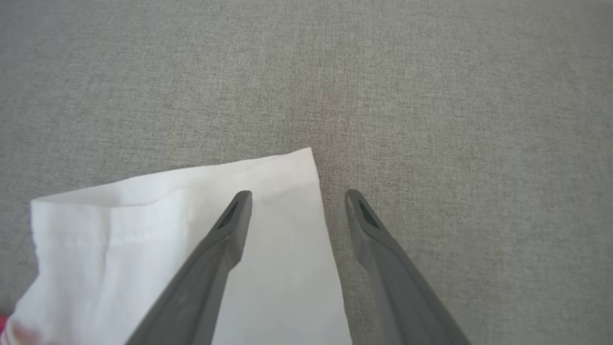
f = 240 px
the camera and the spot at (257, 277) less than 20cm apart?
Yep.
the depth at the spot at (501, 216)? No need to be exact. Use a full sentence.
From the viewpoint of this photo, the spot at (501, 216) is 12cm away.
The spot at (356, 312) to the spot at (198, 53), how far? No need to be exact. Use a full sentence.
The spot at (356, 312) and the spot at (198, 53) sit about 18cm from each other.
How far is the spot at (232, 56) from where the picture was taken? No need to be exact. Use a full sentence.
Along the camera's viewing axis, the spot at (232, 56) is 15cm out.
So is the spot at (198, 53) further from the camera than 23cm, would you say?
Nope.
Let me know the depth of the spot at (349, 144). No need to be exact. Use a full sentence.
The spot at (349, 144) is at a depth of 13cm.
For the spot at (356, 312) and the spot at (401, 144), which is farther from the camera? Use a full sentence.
Between the spot at (356, 312) and the spot at (401, 144), the one lying at greater depth is the spot at (401, 144).
